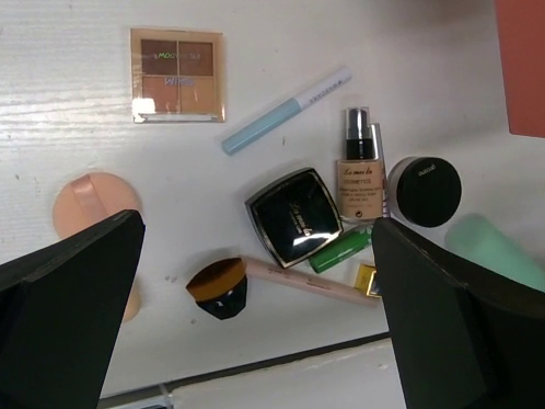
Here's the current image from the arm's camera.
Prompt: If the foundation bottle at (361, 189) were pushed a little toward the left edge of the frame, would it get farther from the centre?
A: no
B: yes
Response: A

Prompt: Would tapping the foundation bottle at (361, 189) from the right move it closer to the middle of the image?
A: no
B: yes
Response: B

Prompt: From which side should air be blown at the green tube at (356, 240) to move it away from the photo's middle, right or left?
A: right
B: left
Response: B

